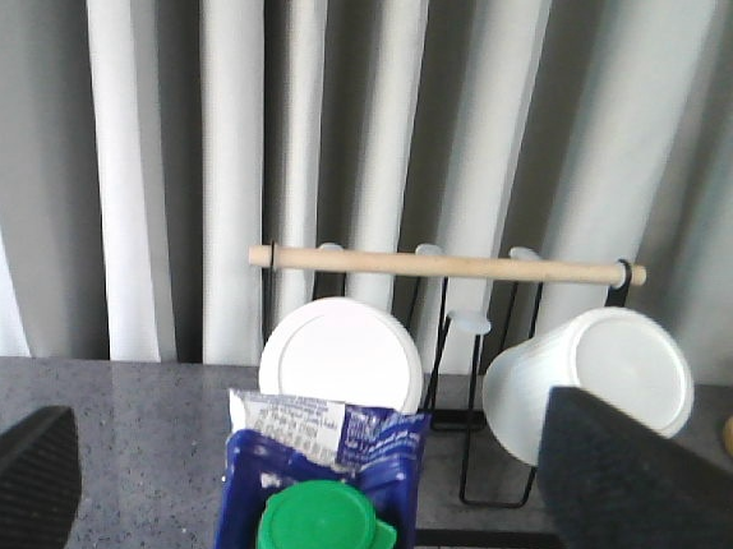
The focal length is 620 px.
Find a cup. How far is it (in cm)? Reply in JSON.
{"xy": [612, 351], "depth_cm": 33.3}
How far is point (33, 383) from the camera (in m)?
0.522
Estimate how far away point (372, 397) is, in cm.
32.1
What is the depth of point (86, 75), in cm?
49.8
